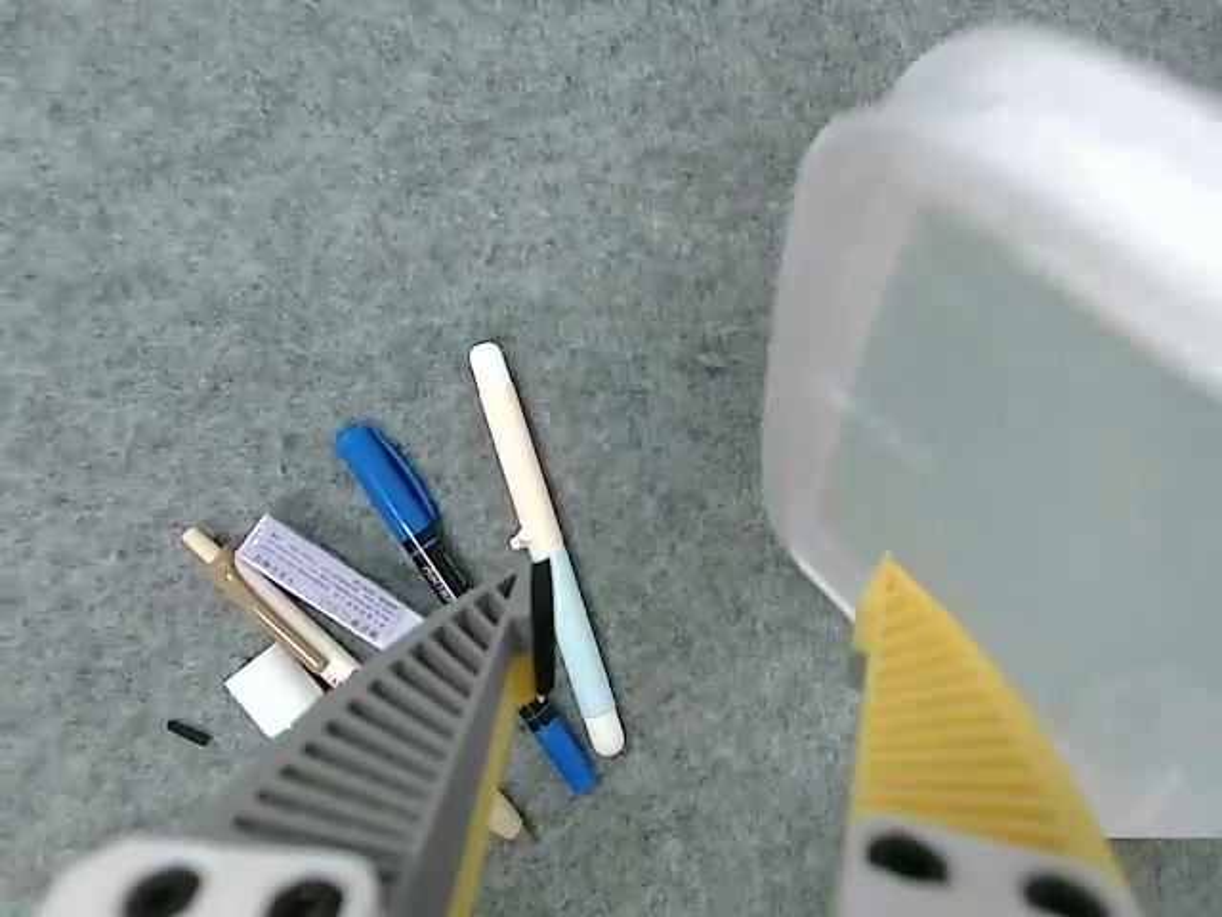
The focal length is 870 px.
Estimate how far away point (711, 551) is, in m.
0.30
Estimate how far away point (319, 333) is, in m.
0.28
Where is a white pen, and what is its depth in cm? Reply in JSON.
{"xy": [541, 535], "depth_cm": 28.4}
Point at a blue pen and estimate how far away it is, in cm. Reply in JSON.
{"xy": [379, 467], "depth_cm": 27.2}
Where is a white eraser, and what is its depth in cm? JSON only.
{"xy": [273, 688], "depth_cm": 25.6}
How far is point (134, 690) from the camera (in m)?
0.26
